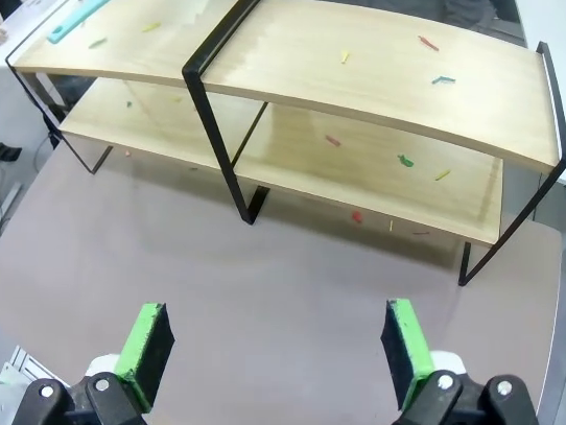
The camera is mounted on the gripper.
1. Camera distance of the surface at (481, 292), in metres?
Estimated at 0.57 m.
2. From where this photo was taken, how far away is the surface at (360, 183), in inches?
Approximately 20 in.
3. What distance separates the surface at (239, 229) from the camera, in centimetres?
It's about 69 cm away.
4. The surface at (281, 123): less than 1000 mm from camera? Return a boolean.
true
